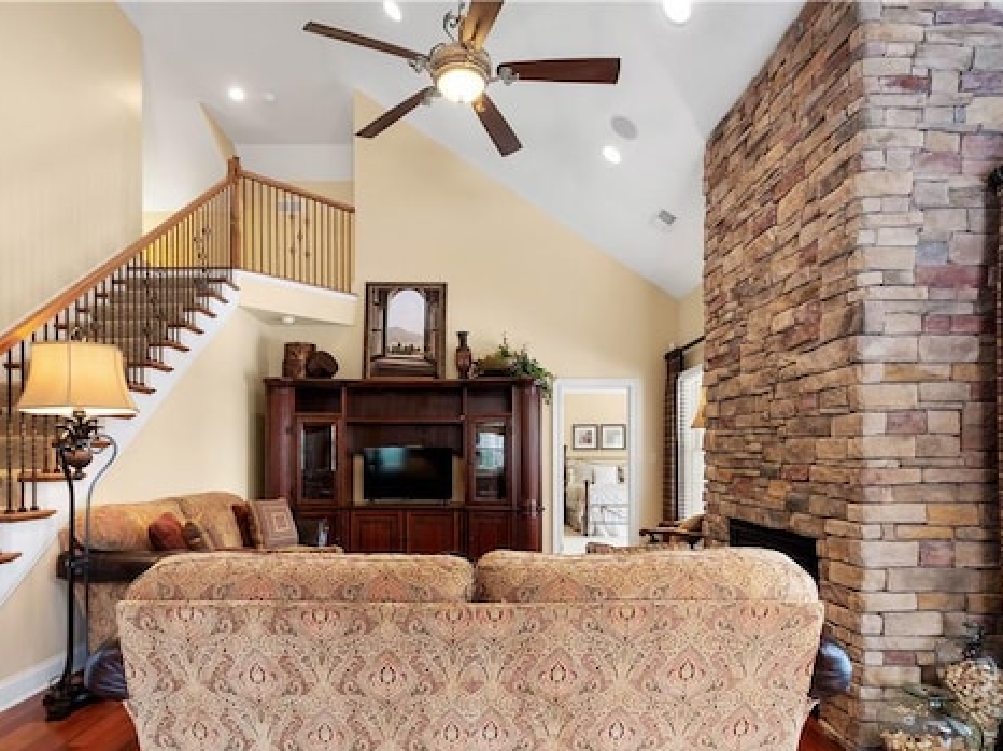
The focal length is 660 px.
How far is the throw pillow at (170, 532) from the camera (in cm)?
412.5
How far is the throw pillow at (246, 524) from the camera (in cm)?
572.7
